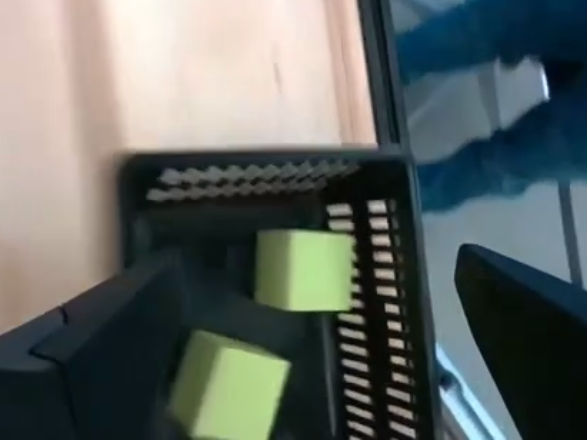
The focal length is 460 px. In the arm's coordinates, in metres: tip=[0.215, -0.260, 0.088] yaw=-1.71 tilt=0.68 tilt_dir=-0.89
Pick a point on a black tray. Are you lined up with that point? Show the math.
Black tray: at (387, 213)
Going straight down, the gripper lands at: (194, 259)
Gap right in the image: about 0.064 m
Gap up in the image: about 0.018 m
Image right, in the arm's axes = (cos(yaw), sin(yaw)) = (cos(-1.71), sin(-1.71)) = (-0.139, -0.990)
Image up, in the arm's axes = (-sin(yaw), cos(yaw)) = (0.990, -0.139)
Move = gap right * image right + gap up * image up = 0.064 * (-0.139, -0.990) + 0.018 * (0.990, -0.139) = (0.009, -0.066) m
New position = tip + move = (0.215, -0.260) + (0.009, -0.066) = (0.224, -0.326) m
Distance to move = sqrt(0.009^2 + (-0.066)^2) = 0.067 m
Lined up (within 0.02 m)? 0.067 >= 0.02, so no
